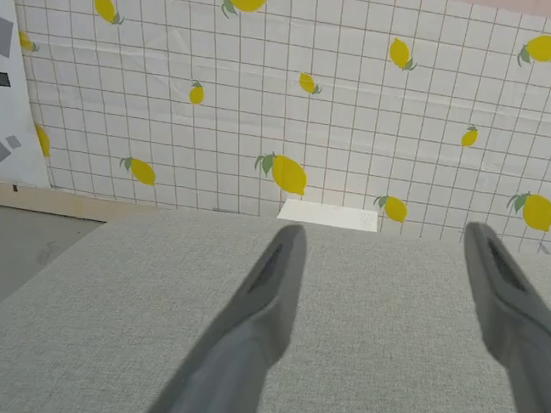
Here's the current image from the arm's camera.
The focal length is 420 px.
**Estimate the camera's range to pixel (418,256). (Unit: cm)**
41.2

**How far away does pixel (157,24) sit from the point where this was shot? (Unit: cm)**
90.5

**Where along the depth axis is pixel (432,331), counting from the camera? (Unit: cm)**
30.3

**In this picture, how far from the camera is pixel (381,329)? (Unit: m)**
0.307

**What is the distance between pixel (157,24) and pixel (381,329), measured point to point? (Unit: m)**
0.820

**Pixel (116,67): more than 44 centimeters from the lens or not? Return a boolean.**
true

